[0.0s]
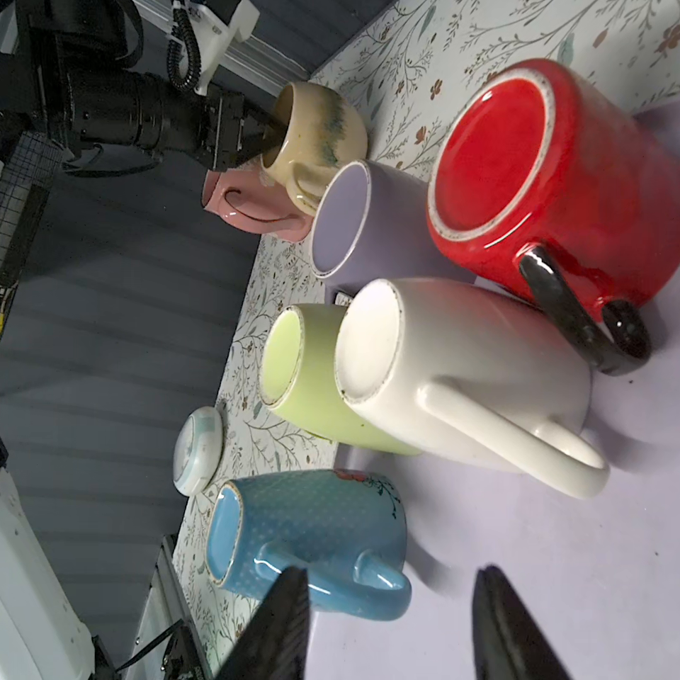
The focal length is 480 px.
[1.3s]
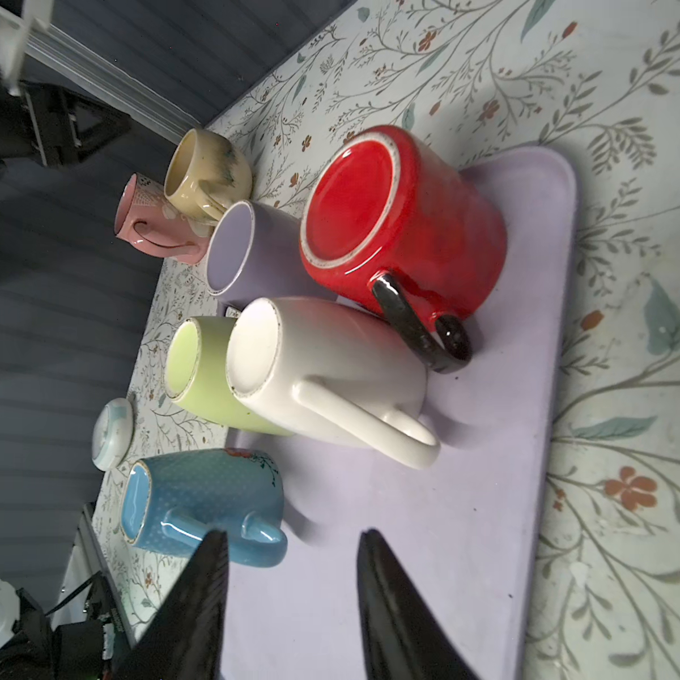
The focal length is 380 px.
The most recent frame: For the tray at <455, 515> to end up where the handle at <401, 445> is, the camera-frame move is 1.3 inches left, 1.6 inches up and 0.7 inches back.
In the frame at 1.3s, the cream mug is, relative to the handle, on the left.
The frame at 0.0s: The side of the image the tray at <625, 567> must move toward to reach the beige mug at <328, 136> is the left.
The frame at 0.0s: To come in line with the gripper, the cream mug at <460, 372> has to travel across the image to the left.
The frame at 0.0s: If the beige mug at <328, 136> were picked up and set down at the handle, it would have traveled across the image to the right.
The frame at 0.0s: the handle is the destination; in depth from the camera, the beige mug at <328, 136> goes closer
